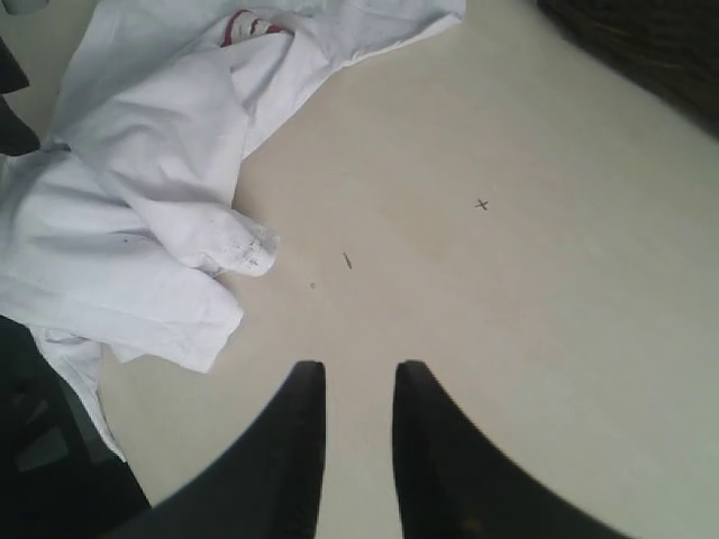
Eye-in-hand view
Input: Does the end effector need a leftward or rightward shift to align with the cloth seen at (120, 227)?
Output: Looks like left.
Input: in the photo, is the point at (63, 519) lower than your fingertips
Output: Yes.
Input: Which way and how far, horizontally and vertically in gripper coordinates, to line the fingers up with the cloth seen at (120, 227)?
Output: Move 168 millimetres left and 52 millimetres down.
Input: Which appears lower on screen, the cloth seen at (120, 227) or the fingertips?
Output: In the image, the fingertips appear lower than the cloth seen at (120, 227).
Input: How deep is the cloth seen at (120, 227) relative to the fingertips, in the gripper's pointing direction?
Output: That'd be 282 millimetres.
